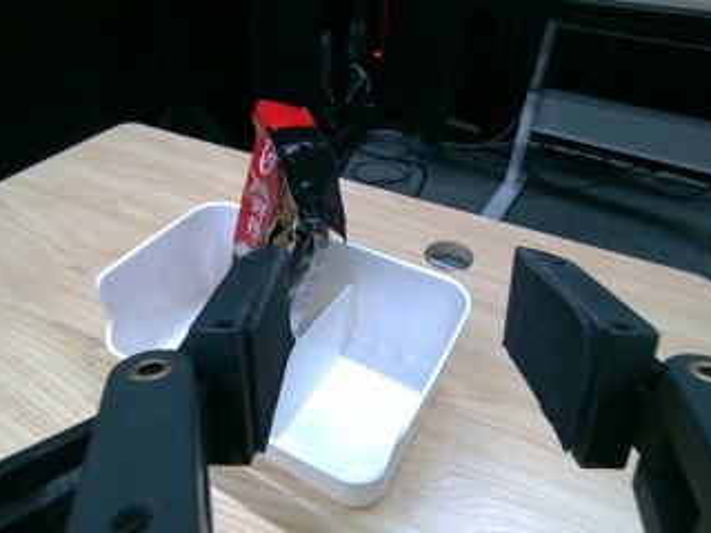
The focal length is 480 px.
Input: What depth would a depth sensor at the camera report for the spot at pixel (x=687, y=227)?
Output: The estimated depth of the spot at pixel (x=687, y=227) from the camera is 1633 millimetres.
Input: Find the depth of the spot at pixel (x=167, y=169).
Output: In this image, the depth of the spot at pixel (x=167, y=169) is roughly 630 millimetres.
Input: Estimate depth: the spot at pixel (x=412, y=223).
Output: The range from the camera to the spot at pixel (x=412, y=223) is 540 millimetres.
